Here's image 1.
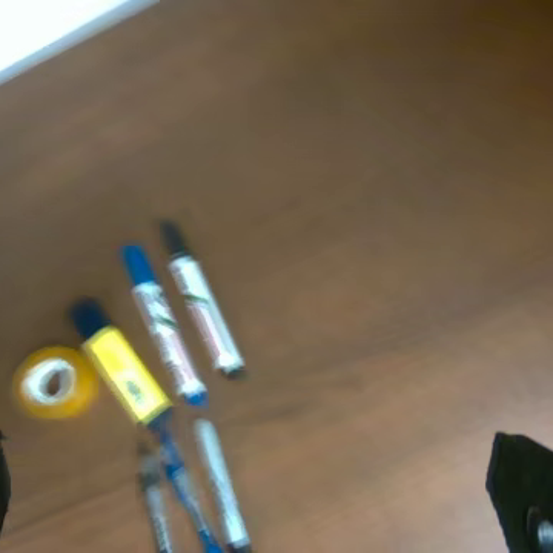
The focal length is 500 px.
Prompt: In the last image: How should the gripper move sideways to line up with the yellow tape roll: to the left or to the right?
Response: left

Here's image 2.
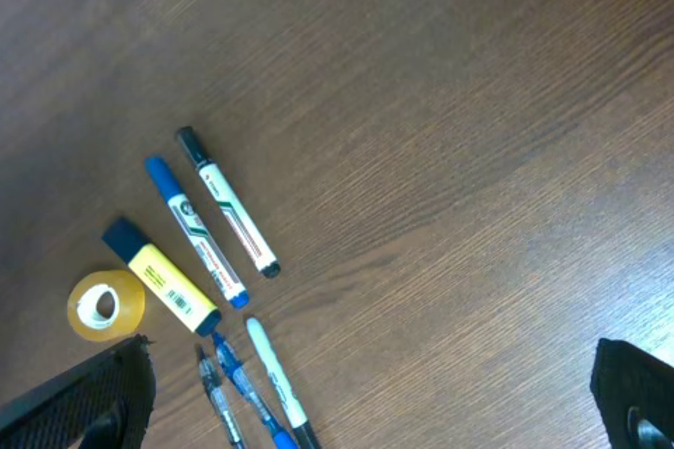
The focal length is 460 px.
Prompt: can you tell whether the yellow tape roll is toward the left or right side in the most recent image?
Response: left

